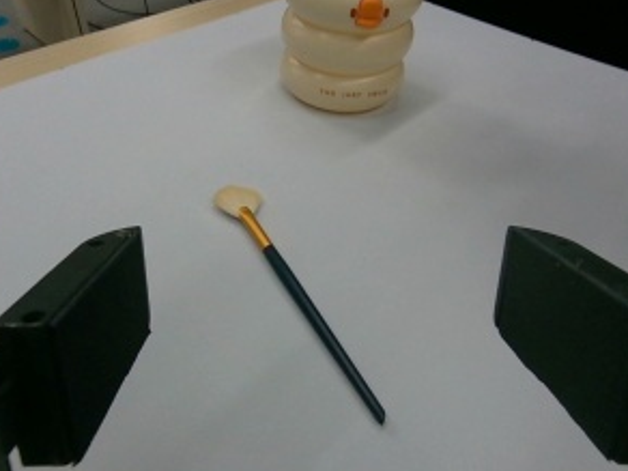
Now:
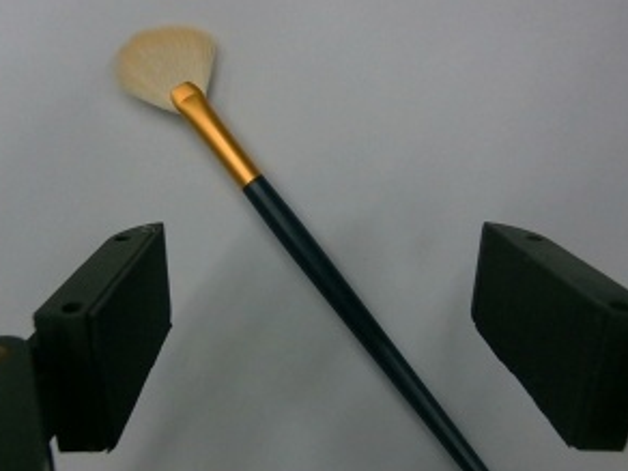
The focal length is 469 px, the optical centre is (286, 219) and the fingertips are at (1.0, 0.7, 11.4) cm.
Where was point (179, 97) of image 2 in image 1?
[241, 211]
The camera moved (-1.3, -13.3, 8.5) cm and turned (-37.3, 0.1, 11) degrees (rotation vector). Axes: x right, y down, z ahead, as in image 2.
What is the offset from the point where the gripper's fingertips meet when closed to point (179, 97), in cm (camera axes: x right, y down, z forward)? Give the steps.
Match in image 1: (241, 211)
Lens distortion: small
Without the rotation = (241, 211) rotated by (37.3, -0.1, -11) degrees = (192, -135)
Shift in y = -135 − 97 = -232 px
Pixels from centre = -135 − 219 = -354 px
Depth = (focal length × move down − pixels from centre × move ahead) ÷ shift = (469 × (-13.3) − (-354) × 8.5) ÷ (-232) = (-6237.7 − (-3009)) ÷ (-232) = -3228.7 ÷ (-232) = 13.9 cm
Right of the camera = (x − centre x) × depth ÷ focal length = (179 − 286) × 13.9 ÷ 469 = -3.2 cm
Down from the camera = (y − centre y) × depth ÷ focal length = (97 − 219) × 13.9 ÷ 469 = -3.6 cm
From the fingertips = (right, down, depth) − fingertips = (-3.2, -3.6, 13.9) − (1.0, 0.7, 11.4) = (-4.2, -4.3, 2.5) cm
Between the fingers? no
